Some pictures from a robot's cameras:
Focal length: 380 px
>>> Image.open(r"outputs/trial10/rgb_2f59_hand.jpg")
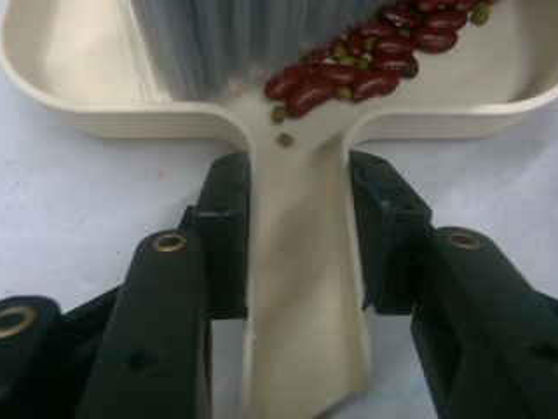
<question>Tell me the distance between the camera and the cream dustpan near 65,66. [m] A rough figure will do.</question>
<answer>around 0.12 m</answer>
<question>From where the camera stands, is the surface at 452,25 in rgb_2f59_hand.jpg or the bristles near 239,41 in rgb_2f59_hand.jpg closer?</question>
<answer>the bristles near 239,41 in rgb_2f59_hand.jpg</answer>
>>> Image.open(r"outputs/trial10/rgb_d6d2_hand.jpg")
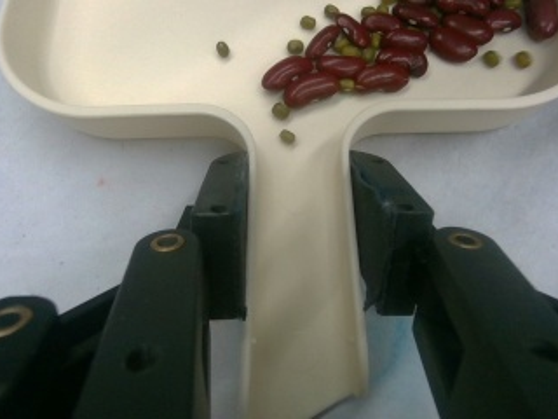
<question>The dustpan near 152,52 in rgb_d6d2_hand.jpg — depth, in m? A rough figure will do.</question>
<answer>around 0.12 m</answer>
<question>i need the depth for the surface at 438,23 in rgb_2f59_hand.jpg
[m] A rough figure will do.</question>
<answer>around 0.12 m</answer>
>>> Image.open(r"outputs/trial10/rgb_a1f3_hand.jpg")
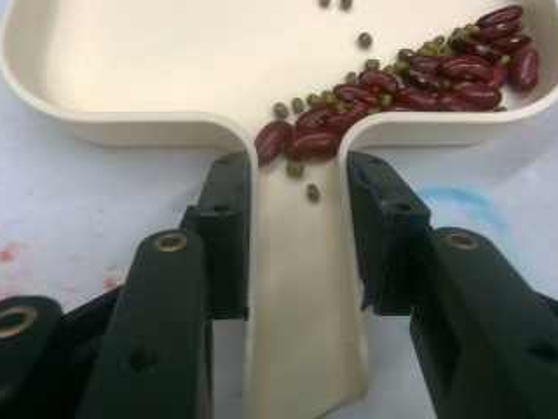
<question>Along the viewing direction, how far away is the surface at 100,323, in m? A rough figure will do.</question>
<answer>around 0.06 m</answer>
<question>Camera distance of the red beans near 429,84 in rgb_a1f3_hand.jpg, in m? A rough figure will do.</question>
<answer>around 0.11 m</answer>
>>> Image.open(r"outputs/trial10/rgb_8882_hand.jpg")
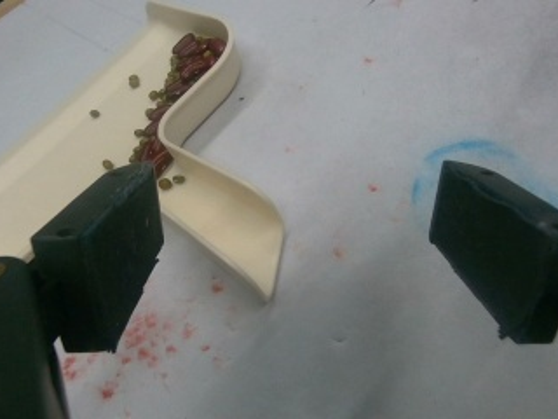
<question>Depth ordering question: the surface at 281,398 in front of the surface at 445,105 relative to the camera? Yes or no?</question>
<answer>yes</answer>
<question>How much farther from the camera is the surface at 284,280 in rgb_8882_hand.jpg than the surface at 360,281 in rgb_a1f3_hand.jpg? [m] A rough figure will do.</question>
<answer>0.04 m</answer>
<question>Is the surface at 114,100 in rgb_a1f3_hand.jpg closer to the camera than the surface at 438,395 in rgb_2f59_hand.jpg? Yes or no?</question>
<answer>no</answer>
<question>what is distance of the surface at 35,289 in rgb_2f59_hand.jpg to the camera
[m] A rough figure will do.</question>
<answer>around 0.11 m</answer>
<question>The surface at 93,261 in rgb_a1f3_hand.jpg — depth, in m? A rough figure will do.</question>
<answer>around 0.11 m</answer>
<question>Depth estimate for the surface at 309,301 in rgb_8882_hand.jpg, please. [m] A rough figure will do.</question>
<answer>around 0.13 m</answer>
